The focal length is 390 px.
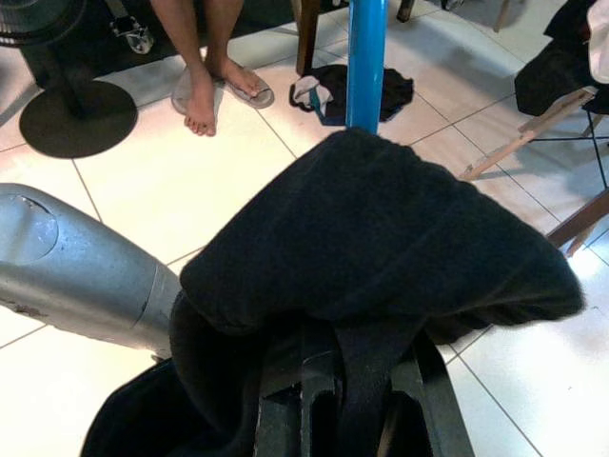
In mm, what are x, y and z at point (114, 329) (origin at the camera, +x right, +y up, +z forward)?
(-151, -84, 306)

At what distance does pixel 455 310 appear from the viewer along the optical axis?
7.0 centimetres

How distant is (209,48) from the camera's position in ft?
3.788

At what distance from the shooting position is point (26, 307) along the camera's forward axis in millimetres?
260

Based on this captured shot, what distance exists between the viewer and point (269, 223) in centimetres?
7.4

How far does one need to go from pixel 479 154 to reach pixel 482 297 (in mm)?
1223

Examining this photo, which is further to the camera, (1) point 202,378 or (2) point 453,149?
(2) point 453,149

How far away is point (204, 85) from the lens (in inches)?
43.17

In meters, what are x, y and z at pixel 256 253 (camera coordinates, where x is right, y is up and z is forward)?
(-0.009, -0.006, 0.074)

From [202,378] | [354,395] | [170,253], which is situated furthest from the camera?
[170,253]

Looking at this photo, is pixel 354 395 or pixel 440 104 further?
pixel 440 104

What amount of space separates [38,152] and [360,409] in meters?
1.212

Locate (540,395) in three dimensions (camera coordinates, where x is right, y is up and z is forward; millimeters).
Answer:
(498, -362, 810)

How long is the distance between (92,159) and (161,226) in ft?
0.937

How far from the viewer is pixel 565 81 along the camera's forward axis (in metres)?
0.836

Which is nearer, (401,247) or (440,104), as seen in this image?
(401,247)

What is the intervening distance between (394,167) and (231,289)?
0.040 metres

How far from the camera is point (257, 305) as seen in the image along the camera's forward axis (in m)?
0.076

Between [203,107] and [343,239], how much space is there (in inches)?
44.18

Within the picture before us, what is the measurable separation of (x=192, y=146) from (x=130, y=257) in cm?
83.5

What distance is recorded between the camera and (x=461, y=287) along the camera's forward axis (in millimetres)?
66

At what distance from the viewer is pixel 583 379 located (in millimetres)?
834

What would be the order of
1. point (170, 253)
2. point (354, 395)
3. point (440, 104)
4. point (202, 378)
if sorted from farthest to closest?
point (440, 104), point (170, 253), point (202, 378), point (354, 395)
